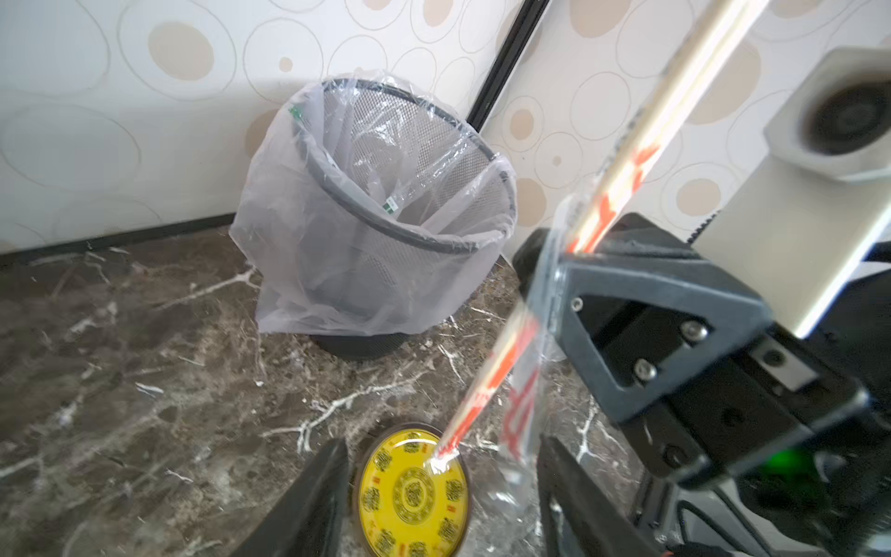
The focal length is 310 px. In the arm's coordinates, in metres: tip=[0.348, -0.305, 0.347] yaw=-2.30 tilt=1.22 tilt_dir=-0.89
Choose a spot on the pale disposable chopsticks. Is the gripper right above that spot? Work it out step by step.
Pale disposable chopsticks: pixel (675, 110)
Going straight down, the gripper lands at: (310, 534)
Error right in the picture ≈ 0.022 m
Error up in the picture ≈ 0.053 m
Picture right, in the arm's axes = (cos(yaw), sin(yaw)) = (cos(-2.30), sin(-2.30)) = (-0.666, -0.746)
Picture up, in the arm's axes = (-sin(yaw), cos(yaw)) = (0.746, -0.666)
Move = error right · picture right + error up · picture up = 0.022 · (-0.666, -0.746) + 0.053 · (0.746, -0.666) = (0.025, -0.052) m
Goal = tip + move = (0.348, -0.305) + (0.025, -0.052) = (0.373, -0.357) m
Length of the move = √(0.025² + (-0.052)²) = 0.058 m
Lined up (within 0.02 m)? 0.058 ≥ 0.02, so no
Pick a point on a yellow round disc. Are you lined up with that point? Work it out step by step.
Yellow round disc: pixel (412, 491)
Going straight down, the gripper lands at: (310, 534)
Error right in the picture ≈ 0.109 m
Error up in the picture ≈ 0.043 m
Picture right, in the arm's axes = (cos(yaw), sin(yaw)) = (cos(-2.30), sin(-2.30)) = (-0.666, -0.746)
Picture up, in the arm's axes = (-sin(yaw), cos(yaw)) = (0.746, -0.666)
Move = error right · picture right + error up · picture up = 0.109 · (-0.666, -0.746) + 0.043 · (0.746, -0.666) = (-0.041, -0.110) m
Goal = tip + move = (0.348, -0.305) + (-0.041, -0.110) = (0.307, -0.415) m
Length of the move = √((-0.041)² + (-0.110)²) = 0.117 m
Lined up (within 0.02 m)? 0.117 ≥ 0.02, so no
